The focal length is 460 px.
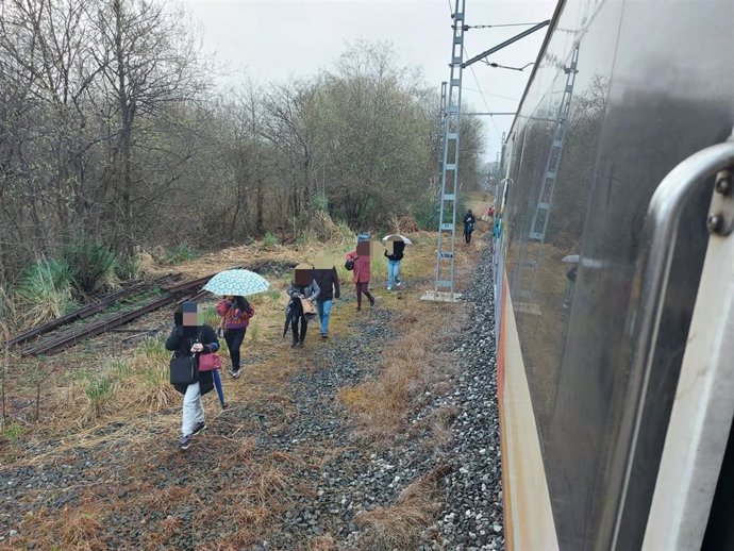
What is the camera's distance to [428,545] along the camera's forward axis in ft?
10.5

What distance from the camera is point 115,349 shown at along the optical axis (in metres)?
7.52

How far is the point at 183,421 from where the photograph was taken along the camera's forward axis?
4539 mm

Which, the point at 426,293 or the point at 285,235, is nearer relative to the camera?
the point at 426,293

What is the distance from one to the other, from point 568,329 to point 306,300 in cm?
609

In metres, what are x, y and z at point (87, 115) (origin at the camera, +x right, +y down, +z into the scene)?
(-6.65, -3.81, 10.84)

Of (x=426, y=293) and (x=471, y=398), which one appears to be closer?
(x=471, y=398)

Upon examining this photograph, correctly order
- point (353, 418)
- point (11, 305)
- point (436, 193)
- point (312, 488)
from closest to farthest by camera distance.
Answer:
point (312, 488) → point (353, 418) → point (11, 305) → point (436, 193)

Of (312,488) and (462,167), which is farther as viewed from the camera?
(462,167)

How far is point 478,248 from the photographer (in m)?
19.3

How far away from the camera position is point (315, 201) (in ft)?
67.2

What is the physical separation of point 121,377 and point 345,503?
12.3 ft

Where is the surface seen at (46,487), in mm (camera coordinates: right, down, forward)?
(-2828, 1871, 4016)

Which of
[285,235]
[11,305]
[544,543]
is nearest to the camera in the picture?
[544,543]

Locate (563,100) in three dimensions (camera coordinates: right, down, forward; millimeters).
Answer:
(943, -841, 2189)

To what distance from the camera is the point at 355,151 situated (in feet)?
70.6

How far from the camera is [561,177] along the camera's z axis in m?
1.89

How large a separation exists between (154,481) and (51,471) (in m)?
1.06

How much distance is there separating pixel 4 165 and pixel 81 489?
6948 mm

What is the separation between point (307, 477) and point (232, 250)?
1360 cm

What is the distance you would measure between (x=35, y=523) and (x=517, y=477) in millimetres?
3755

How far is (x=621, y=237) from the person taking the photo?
0.92 m

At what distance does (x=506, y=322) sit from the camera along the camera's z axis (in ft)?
11.7
